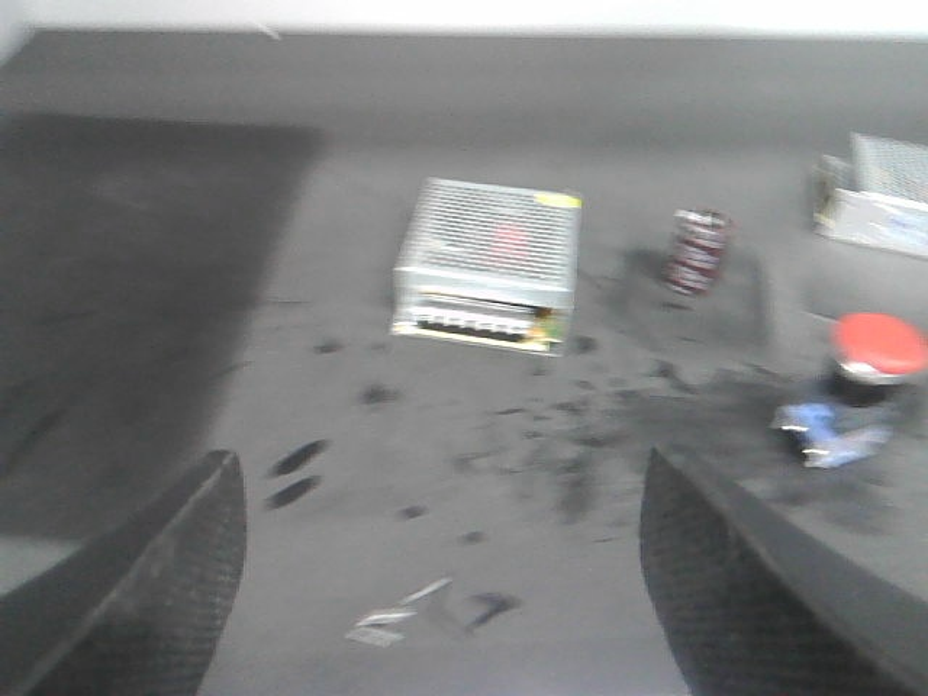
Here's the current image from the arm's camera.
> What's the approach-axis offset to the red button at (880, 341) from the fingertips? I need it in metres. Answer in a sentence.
Looking down the gripper's axis, the fingertips are behind the red button at (880, 341) by 0.207 metres.
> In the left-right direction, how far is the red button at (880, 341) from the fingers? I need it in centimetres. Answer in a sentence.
With respect to the gripper tips, the lateral displacement of the red button at (880, 341) is 20.6 centimetres to the right.
